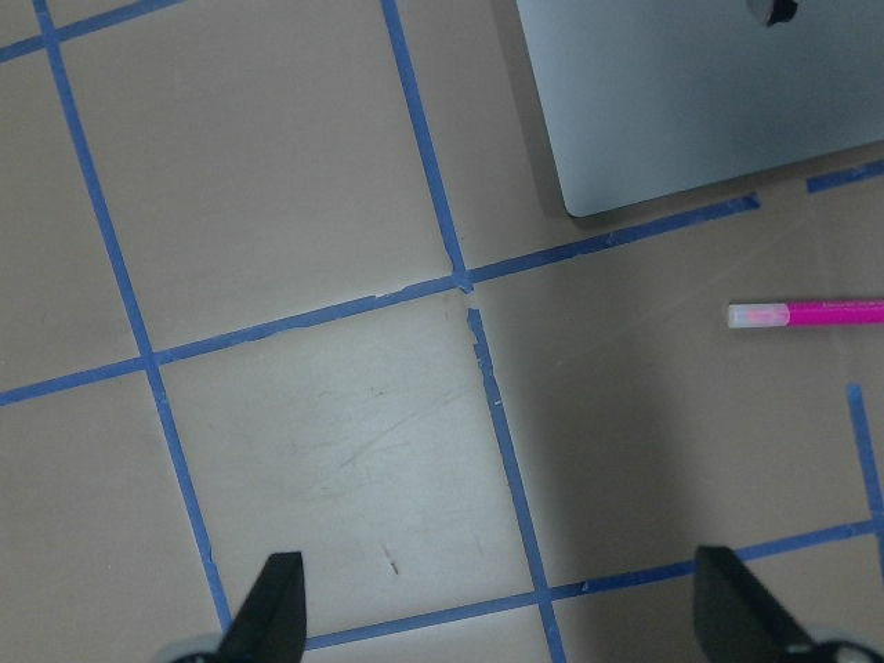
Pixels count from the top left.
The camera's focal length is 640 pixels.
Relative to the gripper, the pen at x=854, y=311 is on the right.
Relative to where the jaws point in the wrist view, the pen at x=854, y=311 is 44 mm up.
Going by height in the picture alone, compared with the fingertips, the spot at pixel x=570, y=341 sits higher.
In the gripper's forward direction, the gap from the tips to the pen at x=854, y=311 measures 267 mm.
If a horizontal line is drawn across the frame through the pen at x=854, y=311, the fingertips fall below it.
